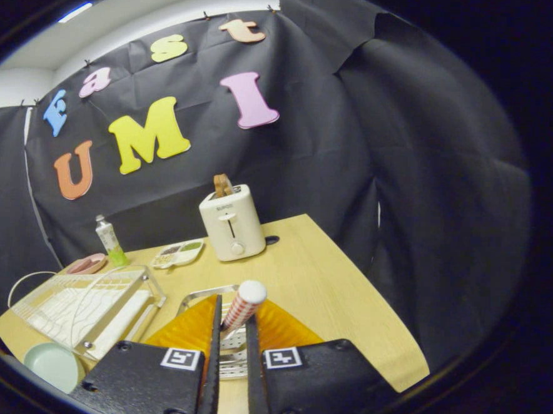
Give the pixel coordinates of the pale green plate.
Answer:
[52,364]

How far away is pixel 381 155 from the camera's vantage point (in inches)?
23.53

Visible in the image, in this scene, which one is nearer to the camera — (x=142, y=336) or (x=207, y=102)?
(x=142, y=336)

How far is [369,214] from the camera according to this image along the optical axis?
0.720 meters

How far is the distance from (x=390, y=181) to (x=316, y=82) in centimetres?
48.1

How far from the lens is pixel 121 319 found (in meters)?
0.231

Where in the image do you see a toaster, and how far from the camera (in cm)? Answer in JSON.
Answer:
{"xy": [232, 227], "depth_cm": 42.2}

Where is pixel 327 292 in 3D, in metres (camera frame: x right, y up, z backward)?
(0.081, -0.141, -0.266)

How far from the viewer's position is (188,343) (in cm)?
6.7

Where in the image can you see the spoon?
(243, 305)

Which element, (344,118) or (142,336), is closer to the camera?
(142,336)

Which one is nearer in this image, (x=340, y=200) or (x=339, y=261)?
(x=339, y=261)

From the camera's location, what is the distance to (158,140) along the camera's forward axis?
2.020 feet

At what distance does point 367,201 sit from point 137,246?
95.6 centimetres

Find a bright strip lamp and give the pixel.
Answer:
(76, 12)

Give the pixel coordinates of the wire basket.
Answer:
(205, 296)

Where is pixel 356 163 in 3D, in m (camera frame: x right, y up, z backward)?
(0.295, 0.181, -0.676)

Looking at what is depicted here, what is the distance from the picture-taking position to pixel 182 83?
571 millimetres

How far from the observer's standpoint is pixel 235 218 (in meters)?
0.417

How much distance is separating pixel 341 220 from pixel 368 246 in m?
0.187

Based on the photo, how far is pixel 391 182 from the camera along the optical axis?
1.945 ft

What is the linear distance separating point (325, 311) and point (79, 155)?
3.638ft

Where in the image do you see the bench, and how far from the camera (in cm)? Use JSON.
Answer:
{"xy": [330, 286], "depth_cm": 27.8}
